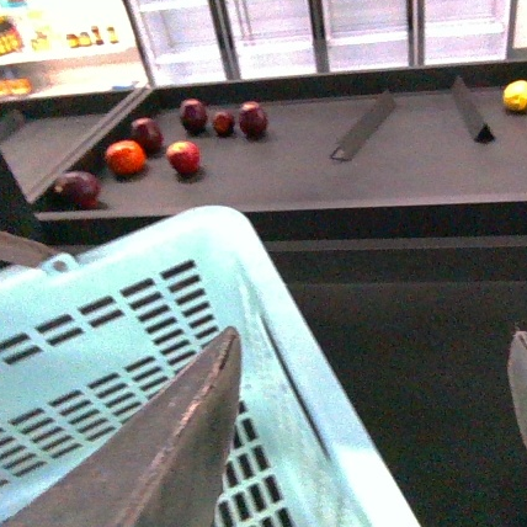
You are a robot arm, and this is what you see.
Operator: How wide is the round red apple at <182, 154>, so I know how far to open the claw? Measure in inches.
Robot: 2.7 in.
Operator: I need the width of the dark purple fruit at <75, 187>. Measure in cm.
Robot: 8.3 cm.
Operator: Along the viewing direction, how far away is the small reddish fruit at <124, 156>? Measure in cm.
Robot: 111.5 cm.
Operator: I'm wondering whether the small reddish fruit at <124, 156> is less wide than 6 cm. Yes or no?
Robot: No.
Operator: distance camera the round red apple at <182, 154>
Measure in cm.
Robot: 108.6 cm.
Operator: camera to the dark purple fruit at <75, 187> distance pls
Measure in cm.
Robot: 99.6 cm.
